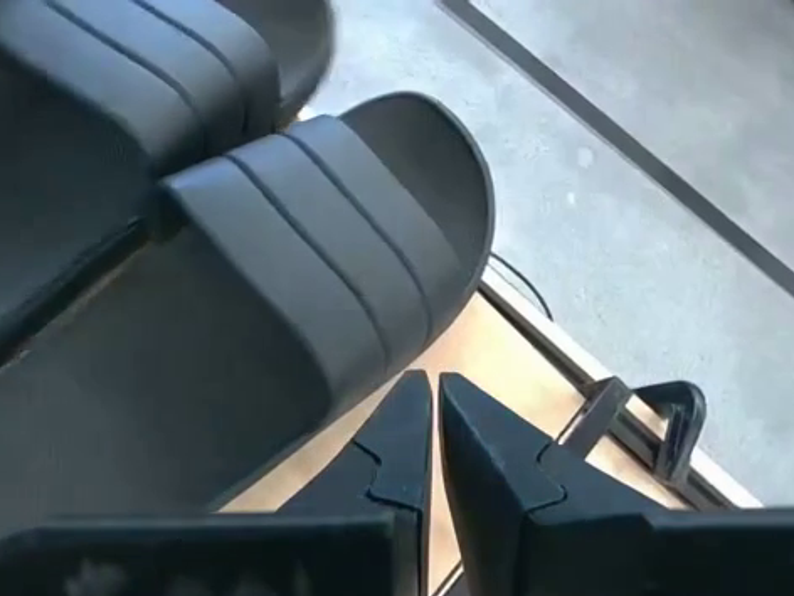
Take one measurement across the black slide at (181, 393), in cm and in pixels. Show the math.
Physical size ≈ 9.4 cm
Opposite edges: (105, 289), (245, 480)
Size in pixels = √((245 - 105)² + (480 - 289)²) = 237 px
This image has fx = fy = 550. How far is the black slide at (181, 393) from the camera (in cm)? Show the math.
Depth = focal length × physical size / size in pixels = 550 × 9.4 / 237 = 21.8 cm
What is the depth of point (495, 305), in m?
0.296
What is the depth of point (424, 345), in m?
0.228
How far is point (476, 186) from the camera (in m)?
0.266
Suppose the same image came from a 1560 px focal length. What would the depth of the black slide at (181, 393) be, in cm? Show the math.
Depth = focal length × physical size / size in pixels = 1560 × 9.4 / 237 = 61.9 cm
